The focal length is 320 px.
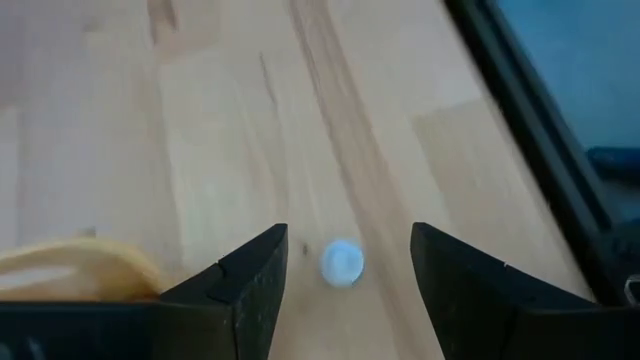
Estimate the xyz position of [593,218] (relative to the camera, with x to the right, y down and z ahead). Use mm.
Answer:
(131, 17, 155)

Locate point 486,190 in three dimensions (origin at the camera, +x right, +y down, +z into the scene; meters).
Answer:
(0.085, 0.004, 0.168)

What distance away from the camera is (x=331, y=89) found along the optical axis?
194 millimetres

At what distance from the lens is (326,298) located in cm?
16.0

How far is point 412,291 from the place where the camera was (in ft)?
0.517

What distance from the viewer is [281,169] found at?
0.182m

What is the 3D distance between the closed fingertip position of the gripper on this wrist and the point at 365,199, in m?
0.065

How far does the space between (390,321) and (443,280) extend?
0.271ft

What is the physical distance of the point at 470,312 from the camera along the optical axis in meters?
0.072

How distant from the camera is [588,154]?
16.9 cm

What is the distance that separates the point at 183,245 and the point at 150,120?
0.274 ft

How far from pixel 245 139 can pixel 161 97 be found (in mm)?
66

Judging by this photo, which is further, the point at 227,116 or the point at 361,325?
the point at 227,116

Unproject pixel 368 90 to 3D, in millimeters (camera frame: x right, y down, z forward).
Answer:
(27, -55, 191)

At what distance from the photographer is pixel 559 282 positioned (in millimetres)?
153

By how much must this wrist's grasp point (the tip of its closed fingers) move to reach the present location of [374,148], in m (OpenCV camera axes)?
(0.019, -0.038, 0.071)

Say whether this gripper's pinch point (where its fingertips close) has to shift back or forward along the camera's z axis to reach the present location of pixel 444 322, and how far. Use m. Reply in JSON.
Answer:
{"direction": "back", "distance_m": 0.026}

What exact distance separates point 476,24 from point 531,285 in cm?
17.8

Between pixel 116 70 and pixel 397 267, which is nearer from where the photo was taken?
pixel 397 267

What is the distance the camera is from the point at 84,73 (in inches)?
8.55

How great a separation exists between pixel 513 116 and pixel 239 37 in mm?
174

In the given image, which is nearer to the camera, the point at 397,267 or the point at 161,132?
the point at 397,267

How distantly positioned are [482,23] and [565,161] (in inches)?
3.67

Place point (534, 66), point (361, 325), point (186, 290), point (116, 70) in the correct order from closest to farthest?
1. point (186, 290)
2. point (361, 325)
3. point (534, 66)
4. point (116, 70)

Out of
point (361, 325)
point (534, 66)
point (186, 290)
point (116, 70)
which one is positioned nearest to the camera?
point (186, 290)

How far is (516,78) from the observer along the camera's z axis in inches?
7.11

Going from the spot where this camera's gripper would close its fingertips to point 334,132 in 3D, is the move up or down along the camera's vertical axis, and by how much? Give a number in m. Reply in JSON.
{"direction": "up", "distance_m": 0.048}
